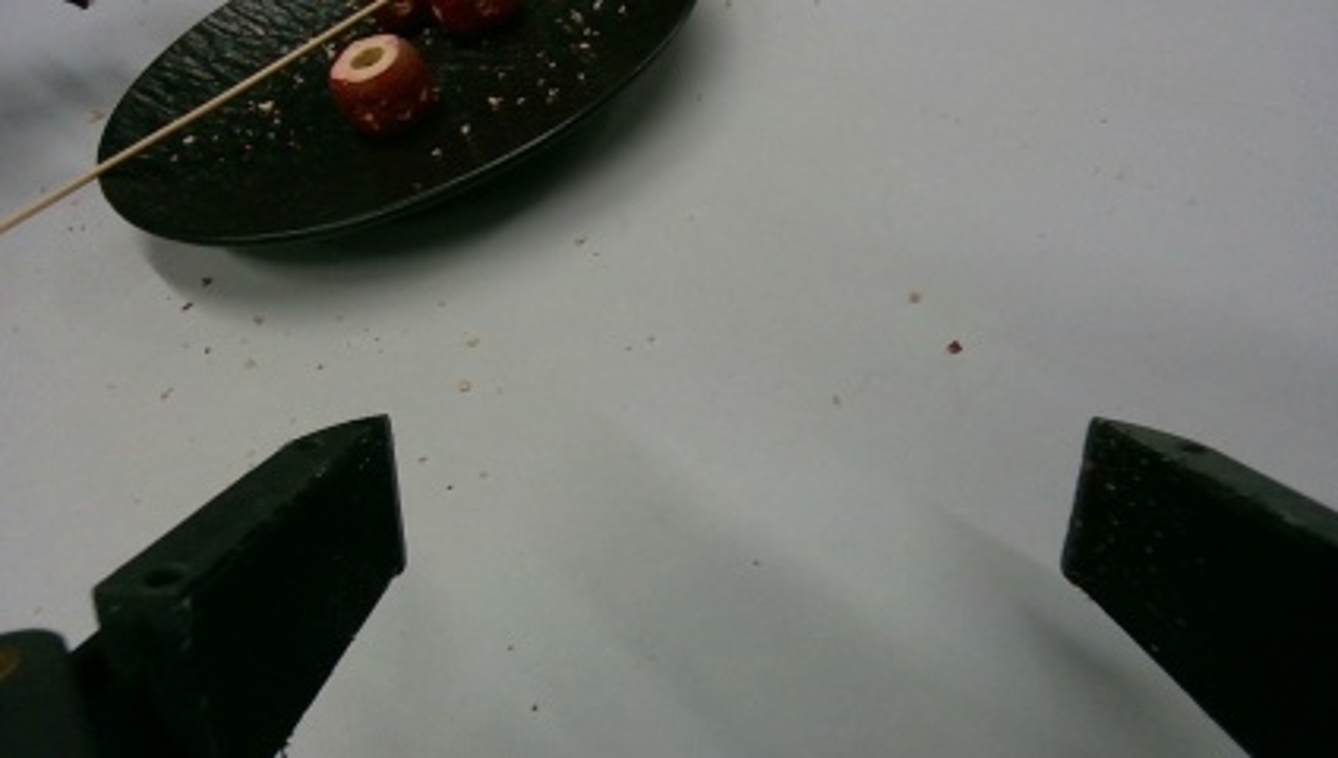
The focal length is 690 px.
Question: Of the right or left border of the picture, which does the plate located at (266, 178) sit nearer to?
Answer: Left.

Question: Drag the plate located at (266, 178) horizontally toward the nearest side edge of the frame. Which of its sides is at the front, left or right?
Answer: Left.

